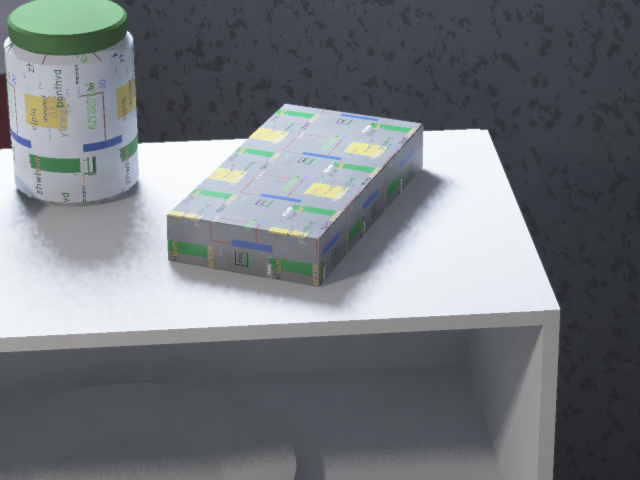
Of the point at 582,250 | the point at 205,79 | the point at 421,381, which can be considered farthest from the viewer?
the point at 205,79

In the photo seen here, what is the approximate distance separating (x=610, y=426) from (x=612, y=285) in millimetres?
135

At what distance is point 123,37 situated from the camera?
59.44 inches

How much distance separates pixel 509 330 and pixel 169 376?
31.4 cm

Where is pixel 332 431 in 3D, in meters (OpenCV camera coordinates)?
(0.009, 0.142, 1.645)

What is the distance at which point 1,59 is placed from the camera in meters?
5.193

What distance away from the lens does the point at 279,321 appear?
4.531 ft

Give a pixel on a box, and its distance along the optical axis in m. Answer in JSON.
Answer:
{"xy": [296, 194], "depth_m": 1.469}

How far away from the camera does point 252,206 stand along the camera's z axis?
1.452 metres

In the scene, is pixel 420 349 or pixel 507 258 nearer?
pixel 507 258

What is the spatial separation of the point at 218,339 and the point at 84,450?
10.84 inches

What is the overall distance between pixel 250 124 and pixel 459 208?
0.598 meters

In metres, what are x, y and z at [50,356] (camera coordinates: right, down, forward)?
(-0.207, 0.089, 1.700)

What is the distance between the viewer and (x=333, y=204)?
145.4 cm

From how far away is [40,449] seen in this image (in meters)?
1.611

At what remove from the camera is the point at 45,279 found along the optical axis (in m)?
1.436

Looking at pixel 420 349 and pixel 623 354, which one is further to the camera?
pixel 623 354

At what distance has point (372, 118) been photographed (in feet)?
5.200
